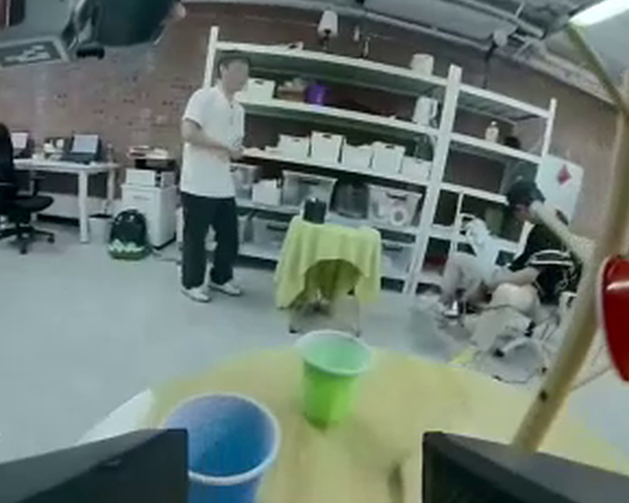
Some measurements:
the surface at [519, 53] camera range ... 2.9 meters
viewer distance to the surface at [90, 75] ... 3.0 meters
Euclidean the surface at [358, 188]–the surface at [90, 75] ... 3.2 meters
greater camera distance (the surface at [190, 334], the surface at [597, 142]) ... The surface at [597, 142]
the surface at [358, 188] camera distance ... 2.9 meters
